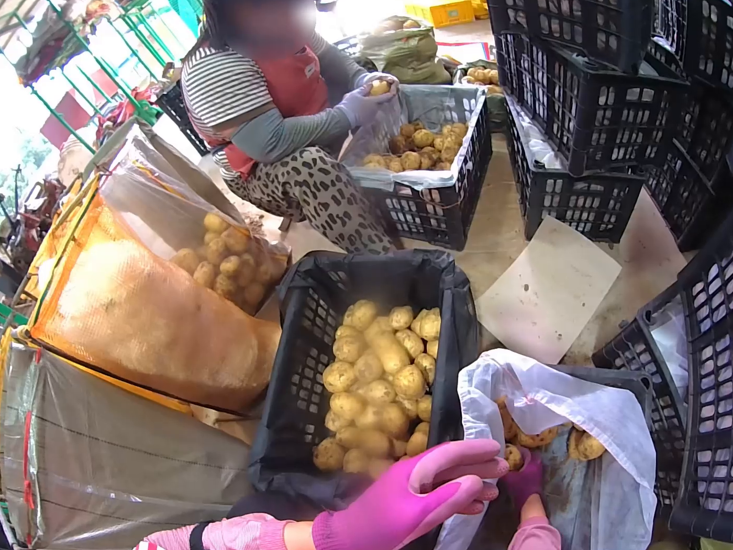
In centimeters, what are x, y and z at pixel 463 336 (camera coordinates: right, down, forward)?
(18.5, 11.4, 58.5)

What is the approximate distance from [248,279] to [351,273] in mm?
385

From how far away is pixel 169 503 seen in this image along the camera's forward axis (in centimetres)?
36.8

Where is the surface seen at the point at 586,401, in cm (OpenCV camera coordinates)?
(34.1, 18.3, 38.2)

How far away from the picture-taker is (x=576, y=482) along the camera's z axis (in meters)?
0.494

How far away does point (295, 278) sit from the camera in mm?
691

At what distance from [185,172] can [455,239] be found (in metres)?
0.828

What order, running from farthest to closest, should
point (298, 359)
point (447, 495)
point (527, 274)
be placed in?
point (527, 274) → point (298, 359) → point (447, 495)

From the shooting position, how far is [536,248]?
0.824 meters

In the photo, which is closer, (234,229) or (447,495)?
(447,495)

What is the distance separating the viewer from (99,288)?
372mm

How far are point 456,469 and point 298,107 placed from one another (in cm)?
83.6

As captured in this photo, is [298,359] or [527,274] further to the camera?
[527,274]

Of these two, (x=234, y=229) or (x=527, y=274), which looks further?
(x=234, y=229)

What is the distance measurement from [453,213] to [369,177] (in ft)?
0.764

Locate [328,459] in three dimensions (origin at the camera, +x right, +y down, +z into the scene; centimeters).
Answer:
(-8.9, 43.6, 67.2)

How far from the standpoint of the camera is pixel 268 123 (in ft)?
2.063

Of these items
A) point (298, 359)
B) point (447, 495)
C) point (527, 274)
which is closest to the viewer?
point (447, 495)

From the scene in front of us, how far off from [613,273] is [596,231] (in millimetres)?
134

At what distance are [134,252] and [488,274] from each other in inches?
33.04

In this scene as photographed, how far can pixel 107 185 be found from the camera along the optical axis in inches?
18.52

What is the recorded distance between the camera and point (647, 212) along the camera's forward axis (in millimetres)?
765

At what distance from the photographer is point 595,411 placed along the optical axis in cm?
35.4
